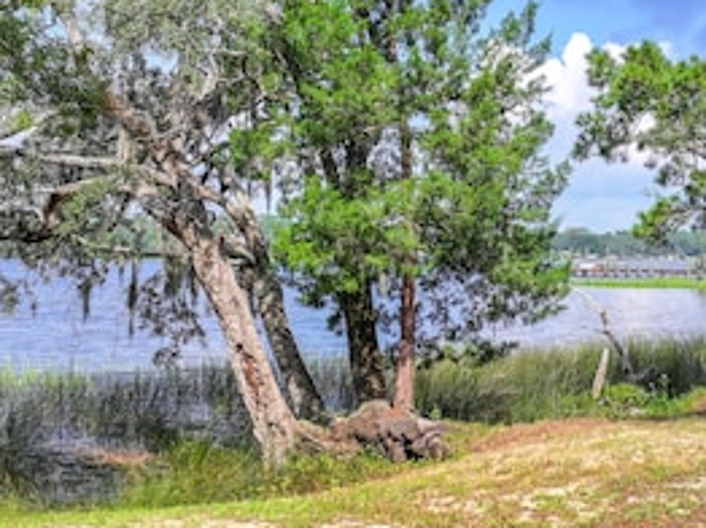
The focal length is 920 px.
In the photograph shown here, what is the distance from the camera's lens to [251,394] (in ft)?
32.0

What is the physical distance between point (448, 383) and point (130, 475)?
6326mm

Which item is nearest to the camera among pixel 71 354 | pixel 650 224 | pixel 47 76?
pixel 47 76

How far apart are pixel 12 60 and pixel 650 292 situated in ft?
188

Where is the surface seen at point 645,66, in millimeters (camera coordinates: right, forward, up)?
(4929, 14915, 3360)

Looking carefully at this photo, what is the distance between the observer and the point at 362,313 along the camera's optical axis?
11789 mm

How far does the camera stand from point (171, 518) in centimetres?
619

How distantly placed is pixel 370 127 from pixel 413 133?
1.81 ft

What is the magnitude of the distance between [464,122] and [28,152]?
173 inches

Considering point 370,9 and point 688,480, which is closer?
point 688,480

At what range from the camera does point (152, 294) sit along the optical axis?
47.5 feet

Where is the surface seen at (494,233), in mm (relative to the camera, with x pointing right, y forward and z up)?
(1642, 10470, 355)

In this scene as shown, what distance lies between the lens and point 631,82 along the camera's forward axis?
1499 cm

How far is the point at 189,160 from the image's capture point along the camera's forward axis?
11.0 m

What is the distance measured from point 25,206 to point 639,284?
67.5 meters

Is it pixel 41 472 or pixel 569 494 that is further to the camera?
pixel 41 472

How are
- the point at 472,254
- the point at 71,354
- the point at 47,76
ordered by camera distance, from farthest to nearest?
the point at 71,354 > the point at 472,254 > the point at 47,76

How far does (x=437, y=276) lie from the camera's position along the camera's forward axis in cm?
1149

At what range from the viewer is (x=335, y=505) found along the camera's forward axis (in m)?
6.34

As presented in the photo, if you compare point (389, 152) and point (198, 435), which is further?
point (198, 435)

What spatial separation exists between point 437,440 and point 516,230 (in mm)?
3037

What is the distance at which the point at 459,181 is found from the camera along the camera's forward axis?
32.3 ft

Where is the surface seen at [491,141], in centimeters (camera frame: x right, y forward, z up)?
(155, 1007, 136)
